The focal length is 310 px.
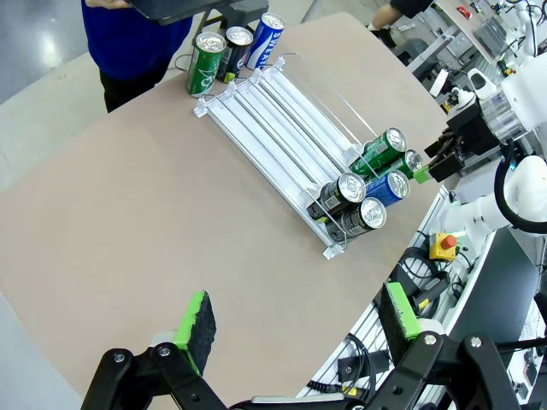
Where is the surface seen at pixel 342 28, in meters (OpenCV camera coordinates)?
(0.214, -0.558, 0.830)

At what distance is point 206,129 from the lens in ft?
1.823

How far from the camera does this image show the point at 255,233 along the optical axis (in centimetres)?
53.2

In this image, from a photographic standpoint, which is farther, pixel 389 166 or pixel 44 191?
pixel 389 166

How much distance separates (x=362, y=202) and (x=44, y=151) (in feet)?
4.902

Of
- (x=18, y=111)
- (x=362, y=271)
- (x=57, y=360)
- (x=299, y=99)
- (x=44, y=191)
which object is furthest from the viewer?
(x=18, y=111)

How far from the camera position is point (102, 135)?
48.0 centimetres

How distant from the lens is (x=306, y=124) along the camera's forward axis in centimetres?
63.9

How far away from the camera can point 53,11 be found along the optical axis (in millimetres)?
1438

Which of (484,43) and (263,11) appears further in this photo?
(484,43)

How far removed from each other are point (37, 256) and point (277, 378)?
44.1cm

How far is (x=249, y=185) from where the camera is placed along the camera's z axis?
0.554 m

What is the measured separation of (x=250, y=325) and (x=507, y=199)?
30.00 inches

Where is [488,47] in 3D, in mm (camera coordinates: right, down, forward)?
(1529, -1148, 1596)

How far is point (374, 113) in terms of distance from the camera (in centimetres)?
74.4

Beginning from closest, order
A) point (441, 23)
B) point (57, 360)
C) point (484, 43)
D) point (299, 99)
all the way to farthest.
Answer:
point (57, 360)
point (299, 99)
point (484, 43)
point (441, 23)

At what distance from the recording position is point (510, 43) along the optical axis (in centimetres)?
215.6

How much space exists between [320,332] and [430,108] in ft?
2.515

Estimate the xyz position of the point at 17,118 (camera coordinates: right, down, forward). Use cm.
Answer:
(-136.2, -48.4, 119.2)

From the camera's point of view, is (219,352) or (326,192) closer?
(219,352)

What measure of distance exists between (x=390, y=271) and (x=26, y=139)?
5.511ft

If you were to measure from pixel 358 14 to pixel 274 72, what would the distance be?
8.779ft

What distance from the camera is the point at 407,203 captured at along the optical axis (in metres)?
0.688
